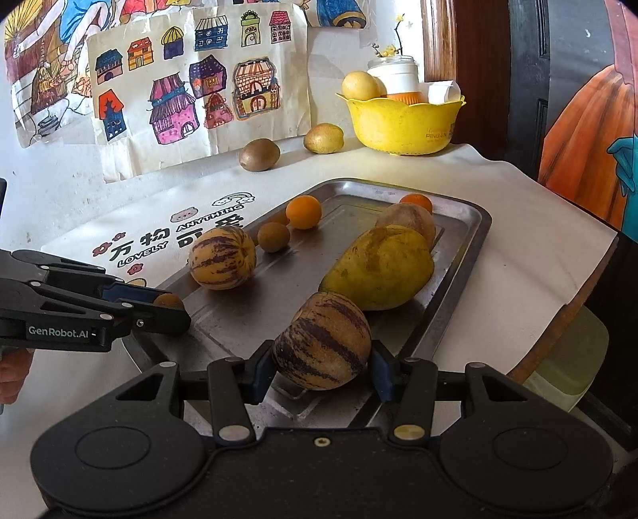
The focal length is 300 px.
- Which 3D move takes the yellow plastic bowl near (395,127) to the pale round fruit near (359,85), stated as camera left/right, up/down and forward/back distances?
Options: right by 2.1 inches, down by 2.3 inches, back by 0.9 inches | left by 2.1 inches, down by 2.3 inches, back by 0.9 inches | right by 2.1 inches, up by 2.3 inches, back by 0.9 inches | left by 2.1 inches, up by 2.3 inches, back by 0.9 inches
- left by 2.1 inches, up by 2.3 inches, back by 0.9 inches
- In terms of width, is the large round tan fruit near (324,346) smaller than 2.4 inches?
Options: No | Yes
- Yes
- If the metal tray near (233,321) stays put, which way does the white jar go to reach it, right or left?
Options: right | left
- left
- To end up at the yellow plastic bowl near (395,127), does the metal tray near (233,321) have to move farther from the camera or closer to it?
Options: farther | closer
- farther
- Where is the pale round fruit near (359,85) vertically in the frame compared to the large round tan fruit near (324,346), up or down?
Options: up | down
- up
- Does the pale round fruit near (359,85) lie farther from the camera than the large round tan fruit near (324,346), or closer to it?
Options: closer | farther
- farther
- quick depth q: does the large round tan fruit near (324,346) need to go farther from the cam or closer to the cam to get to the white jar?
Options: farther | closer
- farther
